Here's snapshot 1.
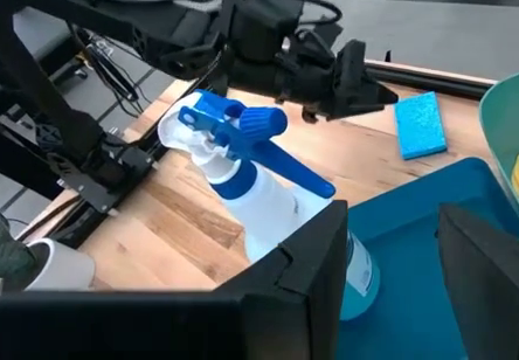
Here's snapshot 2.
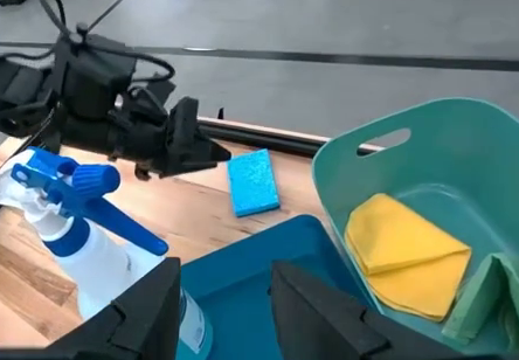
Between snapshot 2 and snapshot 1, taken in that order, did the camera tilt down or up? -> Down
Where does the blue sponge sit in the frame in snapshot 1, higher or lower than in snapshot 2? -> Higher
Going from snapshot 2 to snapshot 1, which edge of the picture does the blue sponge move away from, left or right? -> Left
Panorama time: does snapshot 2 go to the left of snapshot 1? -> No
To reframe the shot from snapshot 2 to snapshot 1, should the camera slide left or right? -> Left
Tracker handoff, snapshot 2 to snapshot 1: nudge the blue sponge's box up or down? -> Up
